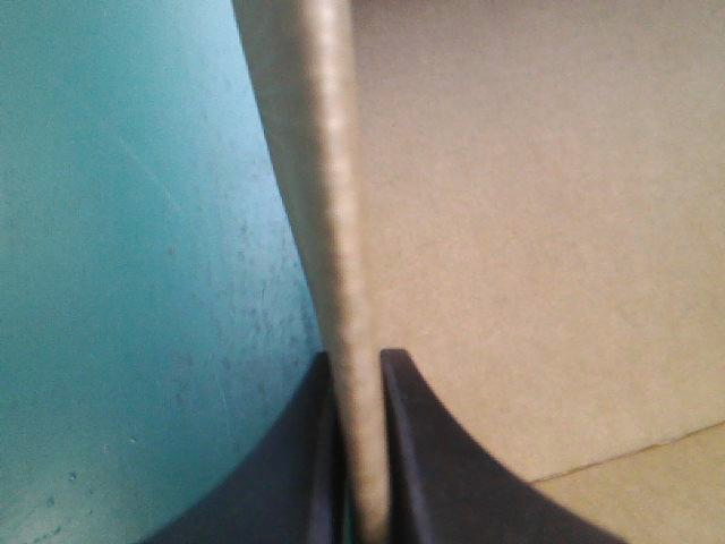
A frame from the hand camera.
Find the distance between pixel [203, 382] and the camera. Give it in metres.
0.284 metres.
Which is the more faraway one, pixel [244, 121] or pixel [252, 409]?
Pixel [244, 121].
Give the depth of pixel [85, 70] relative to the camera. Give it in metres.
0.340 metres.
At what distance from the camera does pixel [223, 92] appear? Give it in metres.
0.341 metres.
